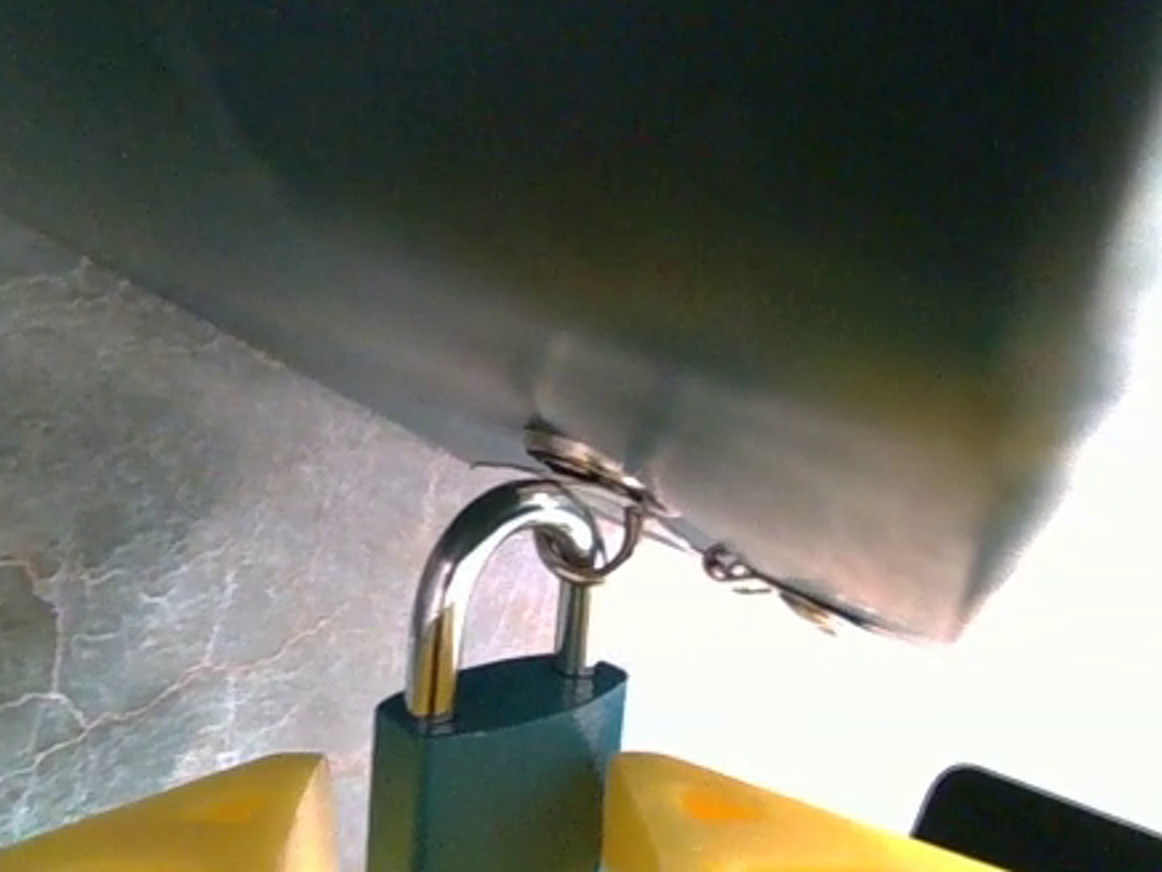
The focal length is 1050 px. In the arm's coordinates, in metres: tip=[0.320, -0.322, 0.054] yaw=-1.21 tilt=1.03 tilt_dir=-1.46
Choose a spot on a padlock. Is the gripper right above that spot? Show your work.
Padlock: at (494, 820)
Going straight down, the gripper lands at: (466, 804)
Gap right in the picture ≈ 0.001 m
Gap up in the picture ≈ 0.000 m
Picture right, in the arm's axes = (cos(yaw), sin(yaw)) = (cos(-1.21), sin(-1.21)) = (0.353, -0.936)
Picture up, in the arm's axes = (-sin(yaw), cos(yaw)) = (0.936, 0.353)
Move = gap right * picture right + gap up * picture up = 0.001 * (0.353, -0.936) + 0.000 * (0.936, 0.353) = (0.000, -0.001) m
Goal = tip + move = (0.320, -0.322) + (0.000, -0.001) = (0.320, -0.323) m
Length of the move = sqrt(0.000^2 + (-0.001)^2) = 0.001 m
Lined up (within 0.02 m)? 0.001 < 0.02, so yes
